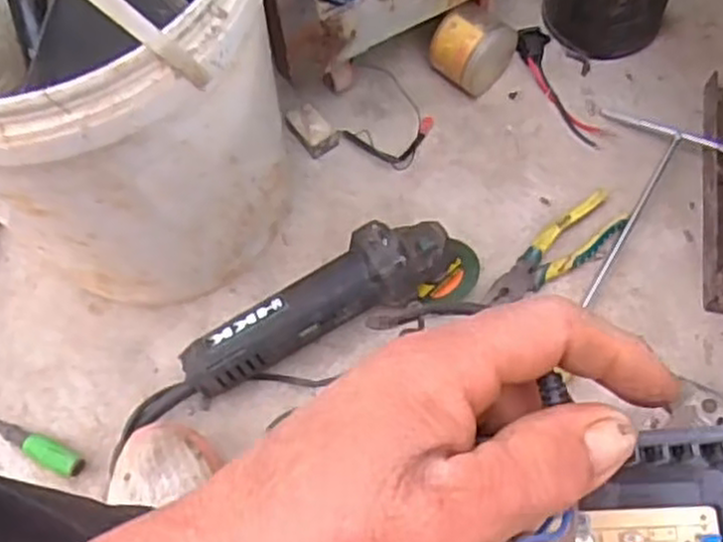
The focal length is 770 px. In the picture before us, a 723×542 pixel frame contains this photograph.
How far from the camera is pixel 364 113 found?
85.9 cm

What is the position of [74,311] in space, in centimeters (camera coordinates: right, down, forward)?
(-28.3, 4.0, 78.7)

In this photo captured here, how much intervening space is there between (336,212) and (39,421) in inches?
13.75

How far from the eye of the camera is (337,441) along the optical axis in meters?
0.195

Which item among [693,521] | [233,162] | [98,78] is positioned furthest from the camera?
[233,162]

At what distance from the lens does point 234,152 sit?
0.625 metres

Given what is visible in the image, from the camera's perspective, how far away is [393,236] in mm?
703

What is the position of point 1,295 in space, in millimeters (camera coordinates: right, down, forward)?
(-361, 24, 804)

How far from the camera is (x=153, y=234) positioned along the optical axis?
641 mm

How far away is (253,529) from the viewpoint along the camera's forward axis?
0.192 meters

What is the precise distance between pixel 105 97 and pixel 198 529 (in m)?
0.344

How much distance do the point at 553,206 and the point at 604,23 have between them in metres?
0.206

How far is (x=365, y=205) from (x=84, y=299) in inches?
11.73

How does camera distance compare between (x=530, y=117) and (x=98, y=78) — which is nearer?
(x=98, y=78)

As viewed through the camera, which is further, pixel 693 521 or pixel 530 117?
pixel 530 117

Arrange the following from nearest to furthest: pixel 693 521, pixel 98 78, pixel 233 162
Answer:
pixel 693 521 < pixel 98 78 < pixel 233 162

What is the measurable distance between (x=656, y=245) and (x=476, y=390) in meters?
0.647

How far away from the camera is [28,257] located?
809 mm

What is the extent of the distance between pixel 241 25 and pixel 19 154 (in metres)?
0.164

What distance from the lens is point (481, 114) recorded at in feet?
2.795

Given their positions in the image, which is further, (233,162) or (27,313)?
(27,313)

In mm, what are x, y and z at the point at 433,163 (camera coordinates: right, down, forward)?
(78, -117, 834)

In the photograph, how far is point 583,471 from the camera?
200 millimetres
